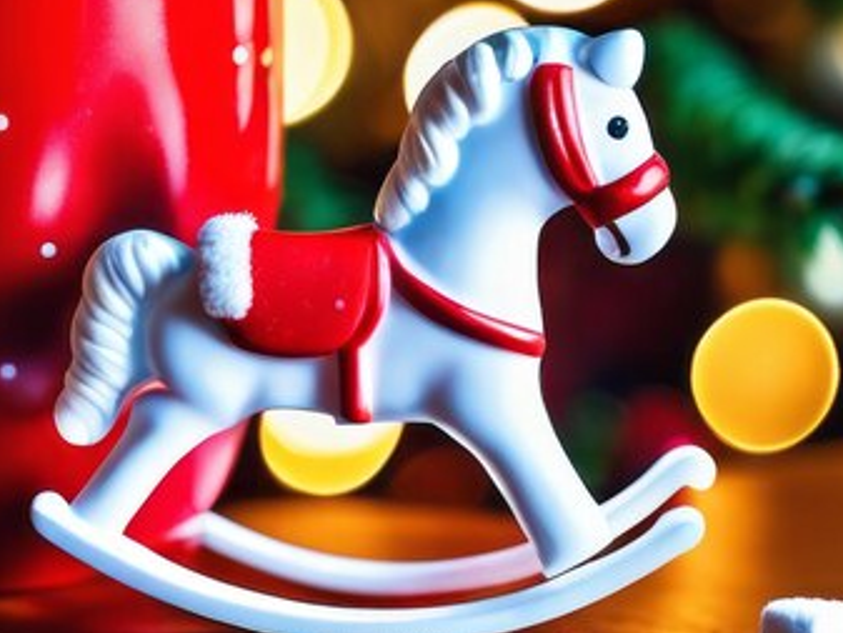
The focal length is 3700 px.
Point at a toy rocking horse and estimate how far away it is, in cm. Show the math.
Pixel: (388, 354)
Edges: (108, 574), (649, 148)
Size in pixels = sqrt((649 - 108)^2 + (574 - 148)^2) = 689 px
Real size ≈ 9.1 cm
Distance = focal length * real size / size in pixels = 3700 * 9.1 / 689 = 48.9 cm
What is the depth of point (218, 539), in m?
0.530
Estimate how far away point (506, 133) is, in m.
0.483
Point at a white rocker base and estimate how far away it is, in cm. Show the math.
Pixel: (439, 574)
Edges: (53, 544), (699, 539)
Size in pixels = sqrt((699 - 53)^2 + (544 - 539)^2) = 646 px
Real size ≈ 8.6 cm
Distance = focal length * real size / size in pixels = 3700 * 8.6 / 646 = 49.3 cm
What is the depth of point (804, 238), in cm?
69.1
